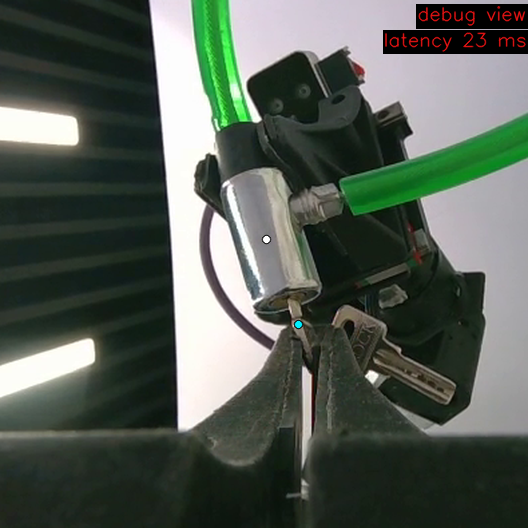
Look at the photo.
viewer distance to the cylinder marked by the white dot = 6 inches
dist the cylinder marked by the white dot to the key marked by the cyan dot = 1 inch
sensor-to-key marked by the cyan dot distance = 6 inches
